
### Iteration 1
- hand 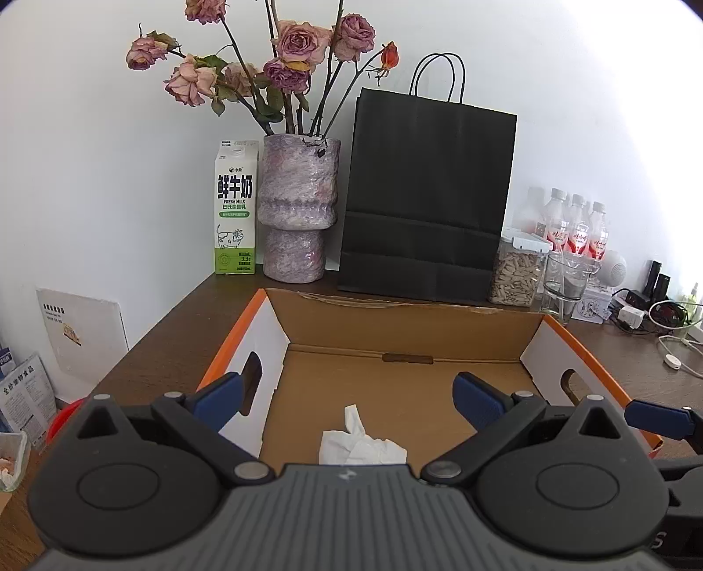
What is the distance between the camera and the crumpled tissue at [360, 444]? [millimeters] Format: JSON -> {"value_mm": 212}

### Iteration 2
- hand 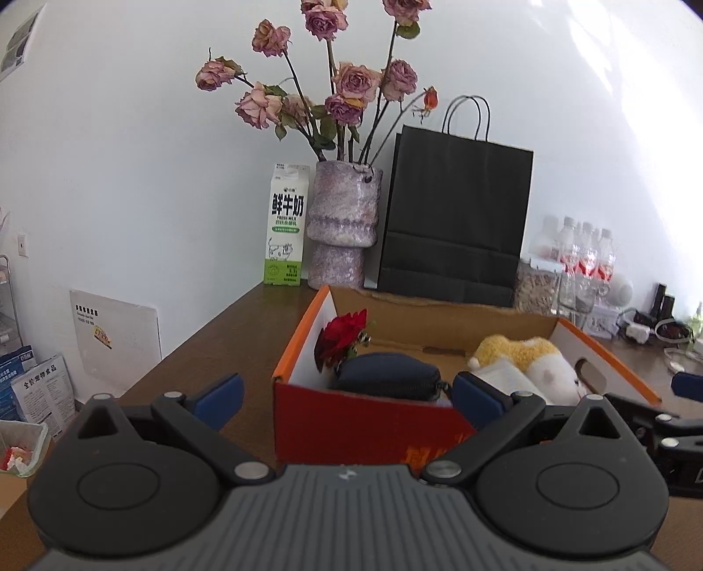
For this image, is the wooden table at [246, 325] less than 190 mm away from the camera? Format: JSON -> {"value": false}
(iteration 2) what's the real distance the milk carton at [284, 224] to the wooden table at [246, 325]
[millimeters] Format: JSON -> {"value_mm": 241}
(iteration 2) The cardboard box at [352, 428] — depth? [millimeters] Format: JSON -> {"value_mm": 189}
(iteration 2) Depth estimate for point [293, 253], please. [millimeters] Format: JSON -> {"value_mm": 622}
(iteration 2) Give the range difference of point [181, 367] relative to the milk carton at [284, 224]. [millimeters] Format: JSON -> {"value_mm": -292}
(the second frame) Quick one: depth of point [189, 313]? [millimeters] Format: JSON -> {"value_mm": 788}
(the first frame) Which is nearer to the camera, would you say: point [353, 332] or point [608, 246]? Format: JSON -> {"value": "point [353, 332]"}
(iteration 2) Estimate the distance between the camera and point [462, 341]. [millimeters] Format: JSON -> {"value_mm": 413}
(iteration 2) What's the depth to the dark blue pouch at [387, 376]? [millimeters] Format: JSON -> {"value_mm": 199}
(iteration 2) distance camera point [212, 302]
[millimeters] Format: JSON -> {"value_mm": 771}
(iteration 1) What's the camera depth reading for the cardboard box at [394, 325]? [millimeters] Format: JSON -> {"value_mm": 351}
